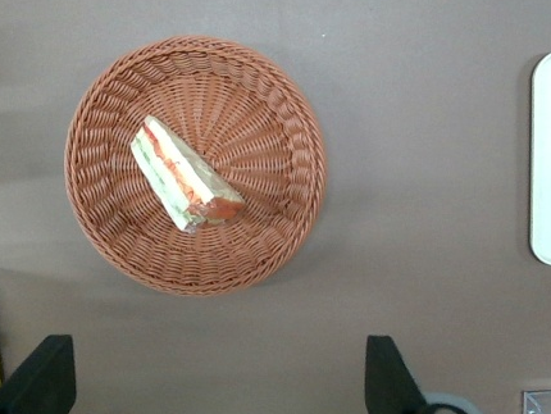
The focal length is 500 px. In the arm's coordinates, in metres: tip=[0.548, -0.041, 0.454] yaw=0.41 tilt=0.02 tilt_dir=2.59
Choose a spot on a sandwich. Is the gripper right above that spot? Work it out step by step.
Sandwich: at (183, 176)
Going straight down, the gripper lands at: (253, 173)
Offset right in the image ≈ -0.069 m
Offset up in the image ≈ 0.010 m
Image right, in the arm's axes = (cos(yaw), sin(yaw)) = (cos(0.41), sin(0.41)) = (0.917, 0.399)
Image up, in the arm's axes = (-sin(yaw), cos(yaw)) = (-0.399, 0.917)
Move = offset right * image right + offset up * image up = -0.069 * (0.917, 0.399) + 0.010 * (-0.399, 0.917) = (-0.067, -0.018) m
New position = tip + move = (0.548, -0.041) + (-0.067, -0.018) = (0.481, -0.059) m
Distance to move = sqrt((-0.067)^2 + (-0.018)^2) = 0.069 m
Lined up (within 0.02 m)? 0.069 >= 0.02, so no
